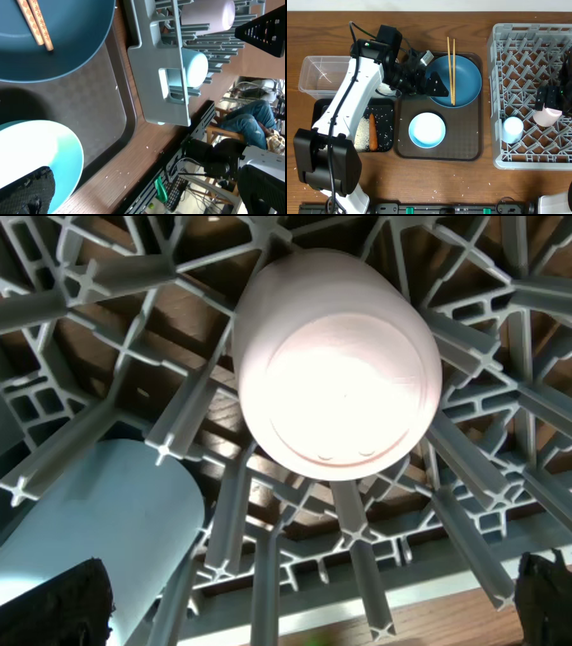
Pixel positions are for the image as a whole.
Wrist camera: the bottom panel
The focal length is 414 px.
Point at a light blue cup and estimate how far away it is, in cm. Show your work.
Pixel: (92, 532)
Edges: (32, 510), (154, 599)
Size in the image = √((154 − 32)² + (599 − 510)²) = 151 px
Real size ≈ 6.2 cm
Distance from the camera = focal length × real size ÷ size in the image = 414 × 6.2 ÷ 151 = 17.0 cm
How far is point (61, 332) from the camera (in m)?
0.21
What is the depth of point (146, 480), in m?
0.19
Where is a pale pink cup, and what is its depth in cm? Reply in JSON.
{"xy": [338, 360], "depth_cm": 10.9}
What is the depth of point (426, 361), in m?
0.11
